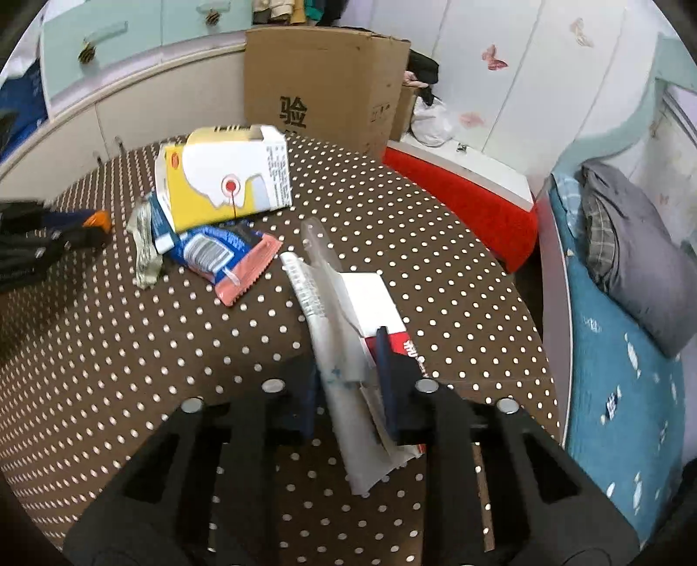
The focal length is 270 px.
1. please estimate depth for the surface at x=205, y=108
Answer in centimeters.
63.5 centimeters
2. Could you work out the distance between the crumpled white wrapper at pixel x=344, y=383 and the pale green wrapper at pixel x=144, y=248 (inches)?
5.6 inches
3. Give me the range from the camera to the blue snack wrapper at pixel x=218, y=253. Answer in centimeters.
13.6 centimeters
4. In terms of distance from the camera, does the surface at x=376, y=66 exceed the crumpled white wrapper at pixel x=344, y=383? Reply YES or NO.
YES
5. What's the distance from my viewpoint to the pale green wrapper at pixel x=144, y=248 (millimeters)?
132 millimeters
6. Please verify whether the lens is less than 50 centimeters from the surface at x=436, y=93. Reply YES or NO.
NO
